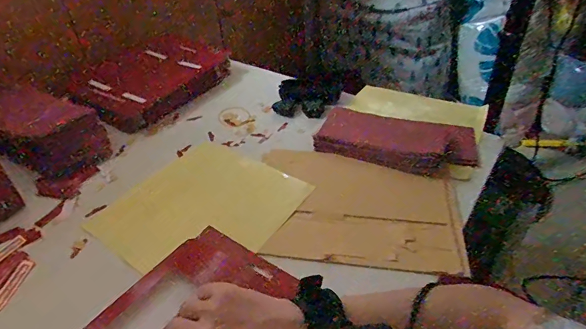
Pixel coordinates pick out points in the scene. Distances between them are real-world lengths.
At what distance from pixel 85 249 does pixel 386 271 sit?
355 millimetres

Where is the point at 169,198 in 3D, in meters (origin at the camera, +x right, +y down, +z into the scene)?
(-0.170, 0.047, 0.549)

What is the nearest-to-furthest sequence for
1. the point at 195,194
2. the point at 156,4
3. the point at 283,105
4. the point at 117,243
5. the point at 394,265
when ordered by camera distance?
the point at 394,265
the point at 117,243
the point at 195,194
the point at 283,105
the point at 156,4

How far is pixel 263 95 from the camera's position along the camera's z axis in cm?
70.9

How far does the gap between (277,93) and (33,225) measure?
414 millimetres

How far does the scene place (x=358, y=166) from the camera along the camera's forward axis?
57.8 cm

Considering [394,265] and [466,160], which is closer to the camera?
[394,265]

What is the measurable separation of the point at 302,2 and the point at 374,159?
0.496 metres

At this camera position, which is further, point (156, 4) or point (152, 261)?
point (156, 4)

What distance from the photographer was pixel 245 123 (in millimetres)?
670

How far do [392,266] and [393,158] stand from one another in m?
0.184

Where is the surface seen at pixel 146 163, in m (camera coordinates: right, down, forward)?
(-0.222, -0.001, 0.604)

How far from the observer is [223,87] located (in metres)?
0.739

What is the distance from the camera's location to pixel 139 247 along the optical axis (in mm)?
482

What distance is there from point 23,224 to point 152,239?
170 mm

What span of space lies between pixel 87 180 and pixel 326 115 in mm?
379

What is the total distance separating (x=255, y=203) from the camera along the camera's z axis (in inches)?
20.80

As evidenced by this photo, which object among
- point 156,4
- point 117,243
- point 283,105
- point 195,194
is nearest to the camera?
point 117,243

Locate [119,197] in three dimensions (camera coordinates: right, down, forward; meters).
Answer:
(-0.238, 0.046, 0.549)

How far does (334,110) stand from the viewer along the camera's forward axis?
66.7 centimetres

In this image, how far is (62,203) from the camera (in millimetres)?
540

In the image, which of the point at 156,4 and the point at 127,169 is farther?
the point at 156,4

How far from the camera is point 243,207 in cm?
52.3
